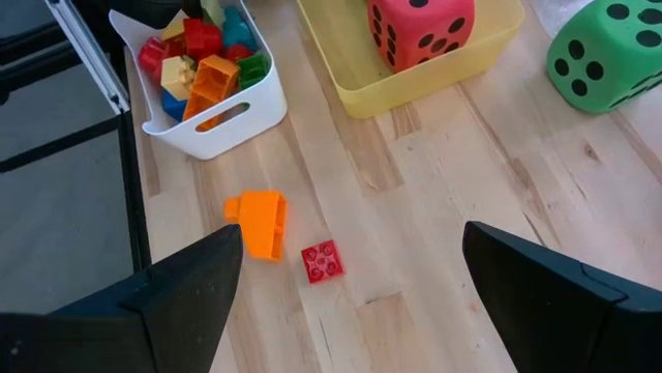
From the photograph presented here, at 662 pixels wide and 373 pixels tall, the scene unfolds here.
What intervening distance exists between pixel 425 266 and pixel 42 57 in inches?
22.27

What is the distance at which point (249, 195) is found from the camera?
1.062 feet

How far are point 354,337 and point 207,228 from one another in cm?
18.3

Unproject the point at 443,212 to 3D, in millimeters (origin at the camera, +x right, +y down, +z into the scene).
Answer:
(108, 26, 320)

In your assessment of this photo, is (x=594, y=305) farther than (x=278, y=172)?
No

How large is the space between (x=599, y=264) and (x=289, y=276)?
10.72 inches

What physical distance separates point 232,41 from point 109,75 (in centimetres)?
16.4

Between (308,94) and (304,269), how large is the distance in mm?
195

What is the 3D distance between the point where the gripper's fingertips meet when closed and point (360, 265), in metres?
0.215

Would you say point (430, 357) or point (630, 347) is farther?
point (430, 357)

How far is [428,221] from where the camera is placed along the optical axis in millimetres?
320

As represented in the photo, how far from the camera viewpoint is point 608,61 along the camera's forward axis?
273 millimetres

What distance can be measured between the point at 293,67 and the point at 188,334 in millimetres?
375

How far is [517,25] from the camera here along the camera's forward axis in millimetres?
300

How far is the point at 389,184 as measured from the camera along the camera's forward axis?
0.337 metres

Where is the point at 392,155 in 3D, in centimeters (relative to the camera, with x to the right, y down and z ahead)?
(6.5, -3.0, 34.7)

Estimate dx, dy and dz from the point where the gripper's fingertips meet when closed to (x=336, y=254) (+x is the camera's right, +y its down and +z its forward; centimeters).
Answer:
(-0.4, 4.4, 19.9)

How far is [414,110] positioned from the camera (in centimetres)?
36.0

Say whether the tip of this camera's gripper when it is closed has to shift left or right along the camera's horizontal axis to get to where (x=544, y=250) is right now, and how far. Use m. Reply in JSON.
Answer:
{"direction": "right", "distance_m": 0.043}

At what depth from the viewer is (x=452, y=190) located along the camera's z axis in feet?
1.068

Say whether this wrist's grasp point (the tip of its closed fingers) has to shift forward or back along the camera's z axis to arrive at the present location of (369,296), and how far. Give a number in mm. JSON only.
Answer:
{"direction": "forward", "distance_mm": 197}

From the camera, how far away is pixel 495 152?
0.331m

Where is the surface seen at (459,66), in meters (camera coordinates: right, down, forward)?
(0.128, -0.115, 0.329)

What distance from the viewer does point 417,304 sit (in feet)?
0.975

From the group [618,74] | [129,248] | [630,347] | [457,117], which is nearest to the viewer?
[630,347]

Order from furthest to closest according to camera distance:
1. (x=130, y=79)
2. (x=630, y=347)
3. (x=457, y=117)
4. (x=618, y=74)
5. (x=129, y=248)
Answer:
(x=130, y=79)
(x=129, y=248)
(x=457, y=117)
(x=618, y=74)
(x=630, y=347)

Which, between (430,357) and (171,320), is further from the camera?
(430,357)
